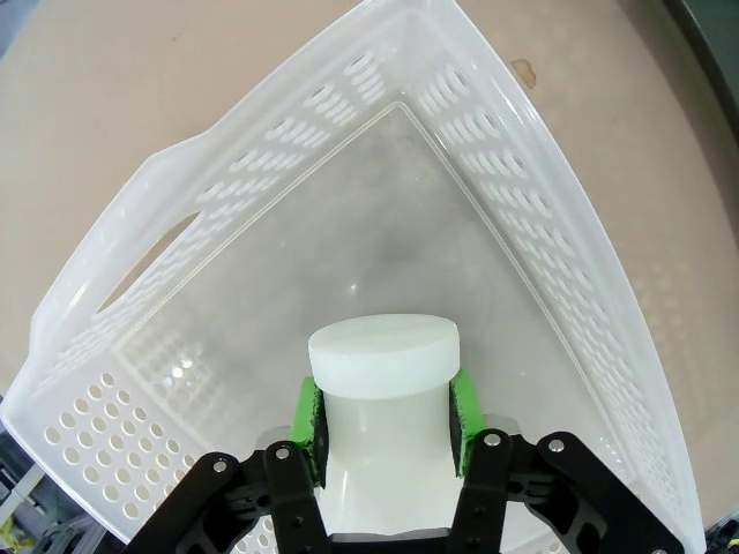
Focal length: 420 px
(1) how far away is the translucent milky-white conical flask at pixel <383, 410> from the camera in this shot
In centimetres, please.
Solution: about 12.0 centimetres
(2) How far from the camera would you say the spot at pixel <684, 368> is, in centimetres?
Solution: about 17.8 centimetres
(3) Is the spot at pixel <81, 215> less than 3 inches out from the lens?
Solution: no
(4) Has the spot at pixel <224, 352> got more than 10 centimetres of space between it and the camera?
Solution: yes
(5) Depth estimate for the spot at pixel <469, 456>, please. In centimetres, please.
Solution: about 10.1 centimetres
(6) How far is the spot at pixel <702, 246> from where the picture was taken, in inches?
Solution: about 6.1 inches
